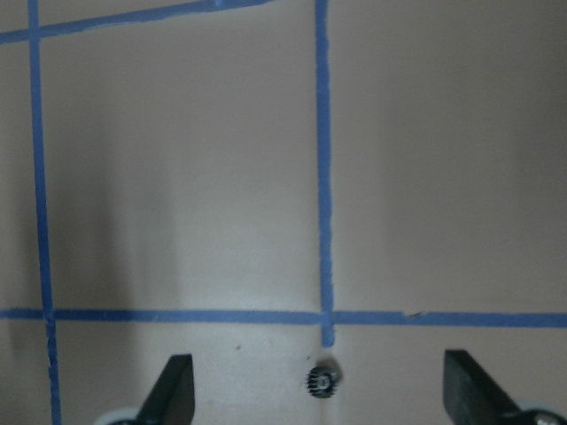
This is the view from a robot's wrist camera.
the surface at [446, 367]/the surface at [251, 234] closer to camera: surface at [446, 367]
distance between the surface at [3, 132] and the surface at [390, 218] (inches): 13.2
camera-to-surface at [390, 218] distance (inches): 11.6
